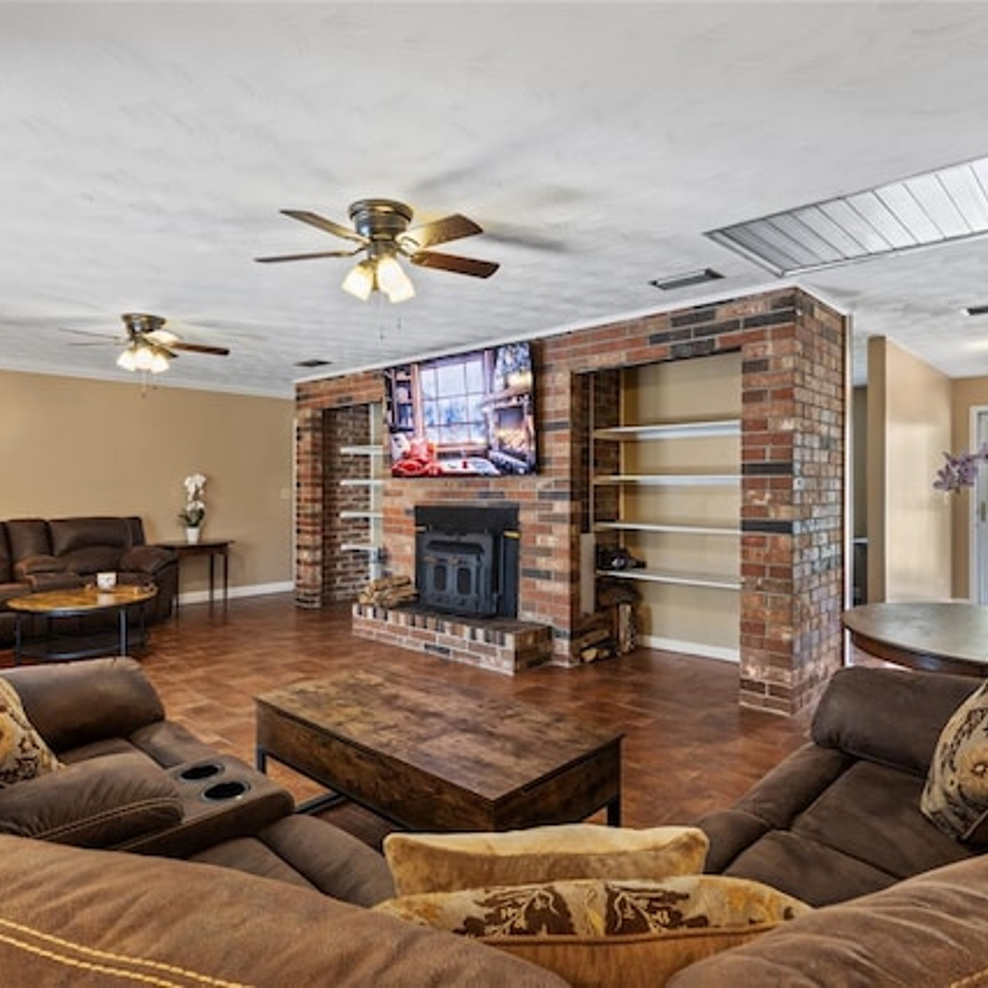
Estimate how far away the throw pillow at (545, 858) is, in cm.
77.3
